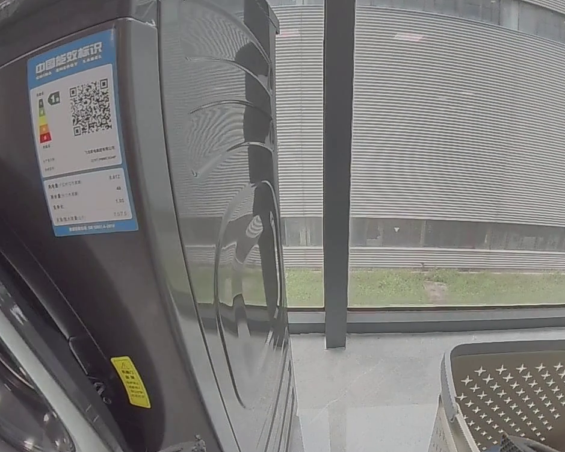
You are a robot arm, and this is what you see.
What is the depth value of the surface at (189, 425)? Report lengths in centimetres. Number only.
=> 23
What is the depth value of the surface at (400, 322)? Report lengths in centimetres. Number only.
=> 97
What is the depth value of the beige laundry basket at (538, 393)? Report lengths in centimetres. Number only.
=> 39
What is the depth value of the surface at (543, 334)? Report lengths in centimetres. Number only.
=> 85
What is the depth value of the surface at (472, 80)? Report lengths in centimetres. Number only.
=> 80
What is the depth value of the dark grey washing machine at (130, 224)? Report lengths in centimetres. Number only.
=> 18
